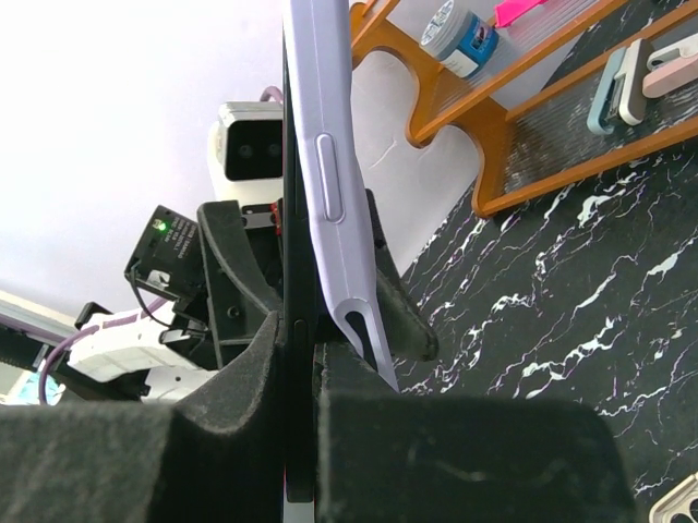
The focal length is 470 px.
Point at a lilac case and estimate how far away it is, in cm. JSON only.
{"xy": [317, 33], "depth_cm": 9.2}
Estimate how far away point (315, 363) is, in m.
0.104
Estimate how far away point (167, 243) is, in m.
0.323
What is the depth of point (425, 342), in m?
0.227
